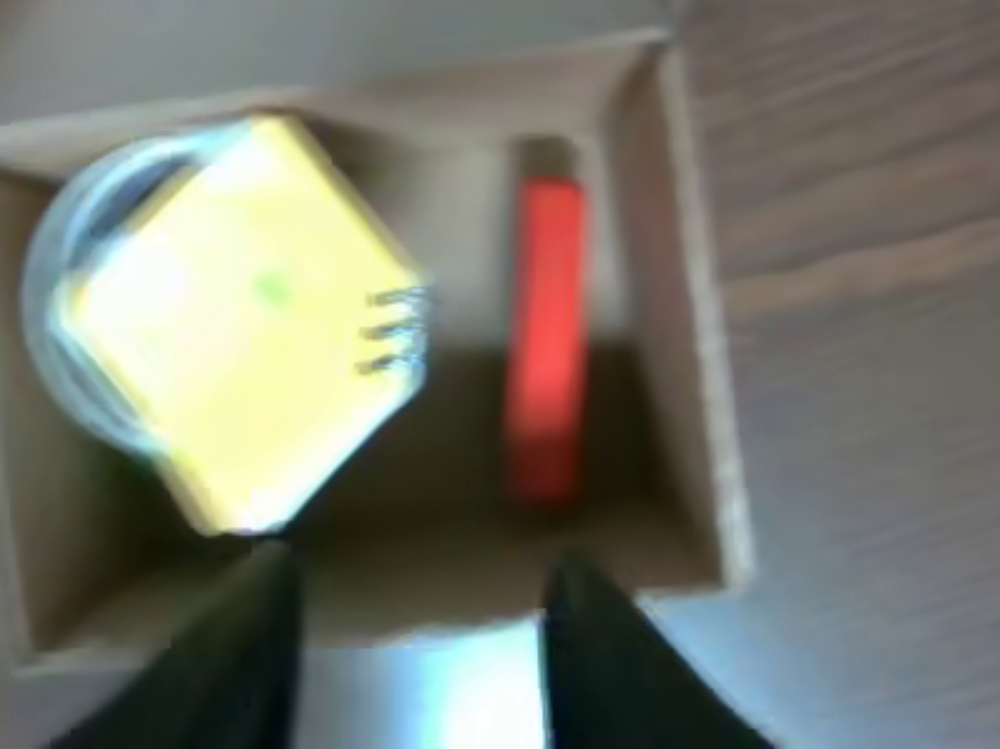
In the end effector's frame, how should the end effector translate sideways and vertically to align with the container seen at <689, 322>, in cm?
Move the gripper 7cm to the right and 3cm down.
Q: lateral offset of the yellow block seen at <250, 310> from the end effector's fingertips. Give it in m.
0.04m to the left, approximately.
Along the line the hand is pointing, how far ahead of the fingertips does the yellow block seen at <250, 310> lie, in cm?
12cm forward.
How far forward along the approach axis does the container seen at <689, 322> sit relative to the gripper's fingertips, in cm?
Something like 12cm.
